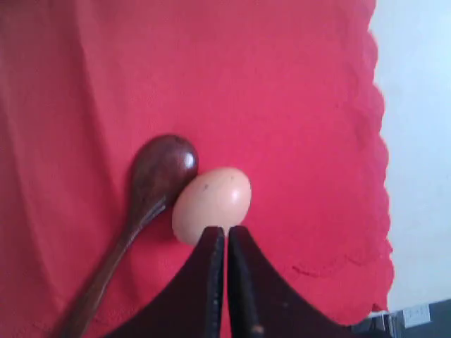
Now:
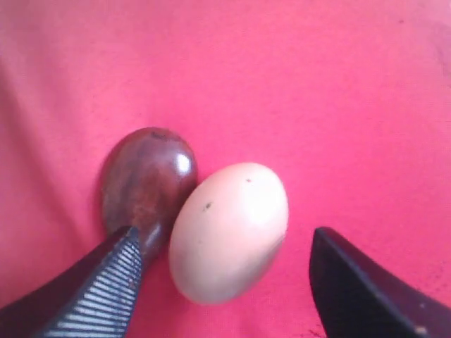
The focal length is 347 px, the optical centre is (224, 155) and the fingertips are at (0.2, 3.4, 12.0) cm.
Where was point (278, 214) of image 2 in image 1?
[245, 200]
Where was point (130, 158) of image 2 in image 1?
[158, 150]
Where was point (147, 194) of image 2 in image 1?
[165, 175]
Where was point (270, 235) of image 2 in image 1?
[238, 211]
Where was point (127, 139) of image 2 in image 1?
[157, 137]
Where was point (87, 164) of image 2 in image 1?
[128, 149]
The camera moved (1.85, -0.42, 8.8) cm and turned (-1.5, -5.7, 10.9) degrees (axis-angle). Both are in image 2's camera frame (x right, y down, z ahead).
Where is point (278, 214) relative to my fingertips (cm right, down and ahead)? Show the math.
Match in image 1: (245, 200)
Lens distortion: small
With the camera's turn undone = (245, 200) rotated by (1.5, 5.7, -10.9) degrees = (287, 183)
Disparity in y = 183 - 214 = -31 px
Pixels from centre = 183 - 155 = 28 px
Depth = (focal length * move down - pixels from centre * move ahead) / disparity = (347 * (-0.42) - 28 * 8.8) / (-31) = (-145.74 - 246.4) / (-31) = -392.14 / (-31) = 12.6 cm
Right of the camera = (x - centre x) * depth / focal length = (278 - 224) * 12.6 / 347 = 2.0 cm
Down from the camera = (y - centre y) * depth / focal length = (214 - 155) * 12.6 / 347 = 2.1 cm
From the fingertips = (right, down, depth) - fingertips = (2.0, 2.1, 12.6) - (0.2, 3.4, 12.0) = (1.8, -1.3, 0.6) cm
If I closed now, would that point be between the fingertips? maybe
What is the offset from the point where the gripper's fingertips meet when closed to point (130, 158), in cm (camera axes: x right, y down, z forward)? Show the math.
Match in image 1: (158, 150)
Lens distortion: small
With the camera's turn undone = (158, 150) rotated by (1.5, 5.7, -10.9) degrees = (192, 150)
Disparity in x = 192 - 130 = 62 px
Pixels from centre = 192 - 224 = -32 px
Depth = (focal length * move right - pixels from centre * move ahead) / disparity = (347 * 1.85 - (-32) * 8.8) / 62 = (641.95 - (-281.6)) / 62 = 923.55 / 62 = 14.9 cm
Right of the camera = (x - centre x) * depth / focal length = (130 - 224) * 14.9 / 347 = -4.0 cm
Down from the camera = (y - centre y) * depth / focal length = (158 - 155) * 14.9 / 347 = 0.1 cm
From the fingertips = (right, down, depth) - fingertips = (-4.0, 0.1, 14.9) - (0.2, 3.4, 12.0) = (-4.2, -3.3, 2.9) cm
If I closed now, would that point be between the fingertips? no
